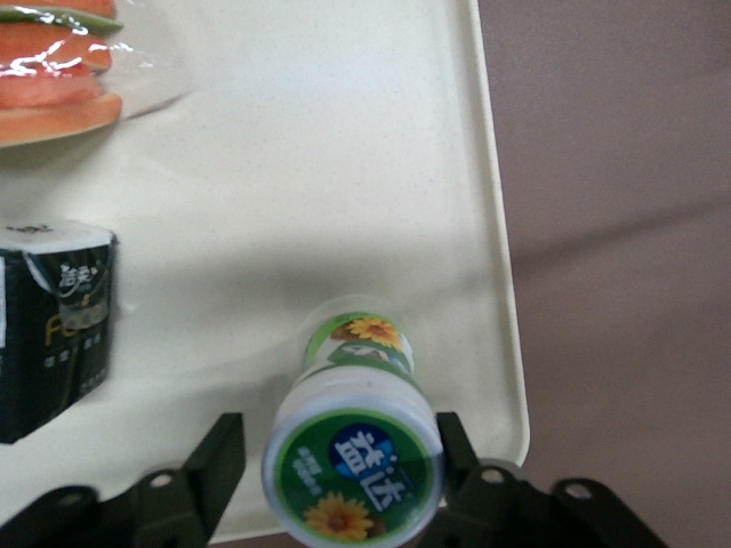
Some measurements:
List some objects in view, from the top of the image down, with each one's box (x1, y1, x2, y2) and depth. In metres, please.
white tray: [0, 0, 529, 540], 0.186 m
plastic-wrapped bread: [0, 0, 122, 147], 0.151 m

